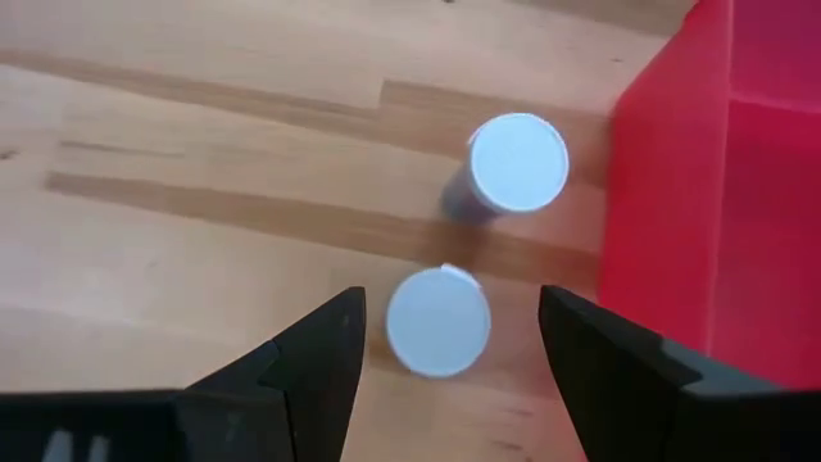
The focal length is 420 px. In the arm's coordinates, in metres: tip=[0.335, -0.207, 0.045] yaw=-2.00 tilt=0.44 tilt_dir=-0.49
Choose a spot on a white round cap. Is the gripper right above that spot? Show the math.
White round cap: pixel (438, 307)
Spot straight below the gripper: (459, 301)
Gap right in the image ≈ -0.005 m
Gap up in the image ≈ 0.000 m
Image right, in the arm's axes = (cos(yaw), sin(yaw)) = (cos(-2.00), sin(-2.00)) = (-0.416, -0.909)
Image up, in the arm's axes = (-sin(yaw), cos(yaw)) = (0.909, -0.416)
Move = gap right · image right + gap up · image up = -0.005 · (-0.416, -0.909) + 0.000 · (0.909, -0.416) = (0.002, 0.005) m
Goal = tip + move = (0.335, -0.207) + (0.002, 0.005) = (0.337, -0.202) m
Distance to move = √(0.002² + 0.005²) = 0.005 m
Lined up (within 0.02 m)? 0.005 < 0.02, so yes
